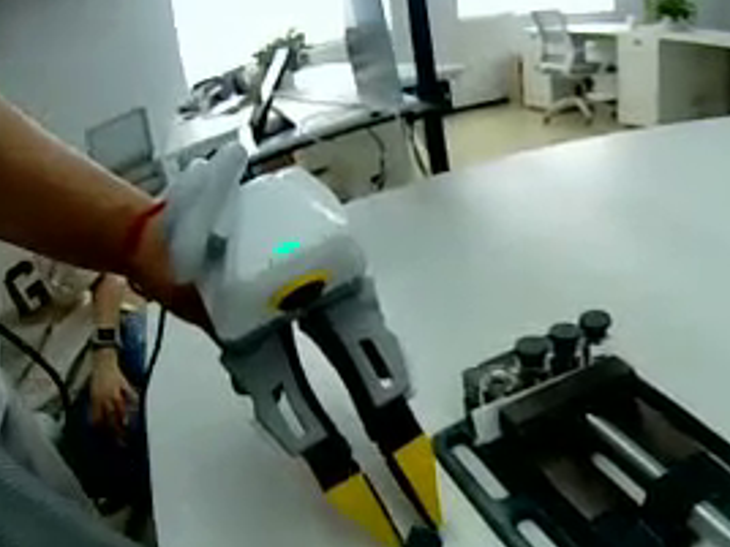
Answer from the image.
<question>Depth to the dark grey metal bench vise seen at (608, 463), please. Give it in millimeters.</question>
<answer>263</answer>
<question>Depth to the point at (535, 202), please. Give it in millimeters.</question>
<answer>663</answer>
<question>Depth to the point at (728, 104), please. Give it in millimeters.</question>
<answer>3479</answer>
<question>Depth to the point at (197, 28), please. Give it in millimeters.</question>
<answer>3998</answer>
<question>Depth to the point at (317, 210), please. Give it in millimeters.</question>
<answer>245</answer>
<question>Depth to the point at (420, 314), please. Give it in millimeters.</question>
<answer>485</answer>
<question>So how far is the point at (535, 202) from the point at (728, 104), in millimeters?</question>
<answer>3836</answer>
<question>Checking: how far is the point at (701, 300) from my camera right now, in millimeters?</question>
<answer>409</answer>
